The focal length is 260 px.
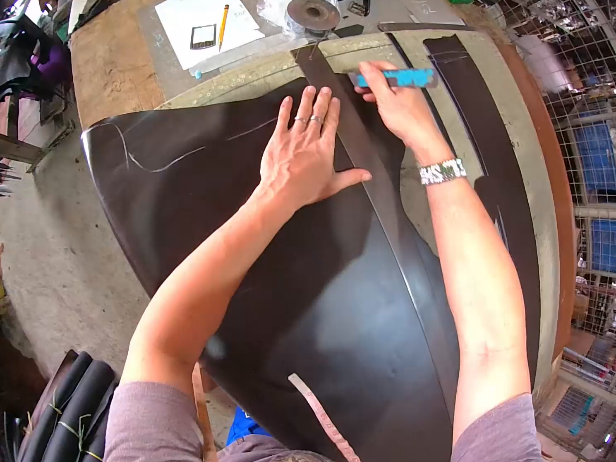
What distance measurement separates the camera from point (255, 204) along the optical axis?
11.34 inches

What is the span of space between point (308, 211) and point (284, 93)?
7.01 inches

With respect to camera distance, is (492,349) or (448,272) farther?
(448,272)

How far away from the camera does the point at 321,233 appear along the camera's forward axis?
0.372 metres

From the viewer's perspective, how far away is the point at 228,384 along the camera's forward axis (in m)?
0.361

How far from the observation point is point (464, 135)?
1.372ft

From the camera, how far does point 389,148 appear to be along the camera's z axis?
1.251 ft

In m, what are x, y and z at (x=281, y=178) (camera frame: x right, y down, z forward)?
(-0.032, -0.064, 0.302)

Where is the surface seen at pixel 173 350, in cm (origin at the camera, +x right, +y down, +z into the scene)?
(-13.1, 11.4, 20.1)

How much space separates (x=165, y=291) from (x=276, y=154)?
0.210 m

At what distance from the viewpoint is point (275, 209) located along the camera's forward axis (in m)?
0.290

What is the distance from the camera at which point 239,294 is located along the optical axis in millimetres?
362

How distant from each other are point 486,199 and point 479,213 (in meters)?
0.946

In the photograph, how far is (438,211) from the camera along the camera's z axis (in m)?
0.253

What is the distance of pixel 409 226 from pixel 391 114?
19.6 centimetres

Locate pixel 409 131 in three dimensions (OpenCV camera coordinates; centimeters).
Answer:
(11.8, -11.8, 26.6)

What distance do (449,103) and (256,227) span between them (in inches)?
17.50

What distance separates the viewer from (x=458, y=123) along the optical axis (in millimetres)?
415

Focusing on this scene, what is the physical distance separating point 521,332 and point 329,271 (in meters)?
0.280
